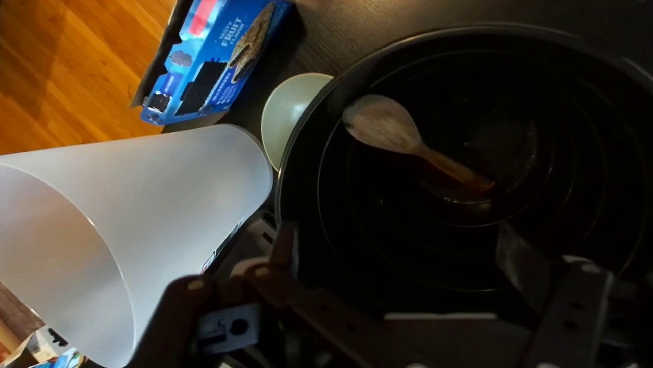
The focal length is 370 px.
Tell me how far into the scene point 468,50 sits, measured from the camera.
254 mm.
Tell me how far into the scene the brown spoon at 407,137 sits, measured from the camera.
336 mm.
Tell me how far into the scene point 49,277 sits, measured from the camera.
438 mm.
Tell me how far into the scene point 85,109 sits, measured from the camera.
1667 mm.
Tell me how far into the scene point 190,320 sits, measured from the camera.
92 mm.
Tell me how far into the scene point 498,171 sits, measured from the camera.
478 mm.
